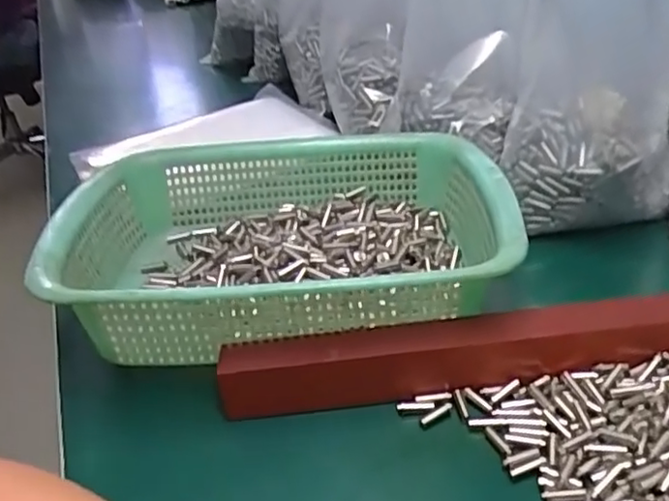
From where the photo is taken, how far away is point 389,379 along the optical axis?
1.226ft

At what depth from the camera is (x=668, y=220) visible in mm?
518

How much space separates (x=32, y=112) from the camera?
213.7 centimetres

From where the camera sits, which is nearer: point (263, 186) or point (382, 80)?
point (263, 186)

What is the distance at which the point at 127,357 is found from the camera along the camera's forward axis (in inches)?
15.55

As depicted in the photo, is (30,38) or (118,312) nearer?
(118,312)

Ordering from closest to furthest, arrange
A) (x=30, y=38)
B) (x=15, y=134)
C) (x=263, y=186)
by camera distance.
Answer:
(x=263, y=186) → (x=30, y=38) → (x=15, y=134)

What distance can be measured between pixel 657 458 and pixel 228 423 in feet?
0.761

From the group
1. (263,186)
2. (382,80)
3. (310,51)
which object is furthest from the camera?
(310,51)

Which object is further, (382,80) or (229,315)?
(382,80)

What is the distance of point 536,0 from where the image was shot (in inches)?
19.35

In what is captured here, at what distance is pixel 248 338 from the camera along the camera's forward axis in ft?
1.259

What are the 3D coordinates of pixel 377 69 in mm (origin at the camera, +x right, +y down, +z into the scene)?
(43, -184, 657)

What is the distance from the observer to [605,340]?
371 mm

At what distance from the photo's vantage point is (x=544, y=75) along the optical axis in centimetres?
56.0

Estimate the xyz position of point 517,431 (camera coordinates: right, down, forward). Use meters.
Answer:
(0.100, 0.099, 0.350)

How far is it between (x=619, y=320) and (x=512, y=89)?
28.8 centimetres

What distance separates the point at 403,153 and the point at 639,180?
7.12 inches

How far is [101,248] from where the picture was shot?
457mm

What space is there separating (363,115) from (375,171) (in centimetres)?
14.9

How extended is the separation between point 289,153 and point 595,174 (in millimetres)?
240

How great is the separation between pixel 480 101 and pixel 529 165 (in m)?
0.101

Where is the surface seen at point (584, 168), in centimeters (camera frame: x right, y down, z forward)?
(18.3, -6.0, 47.0)
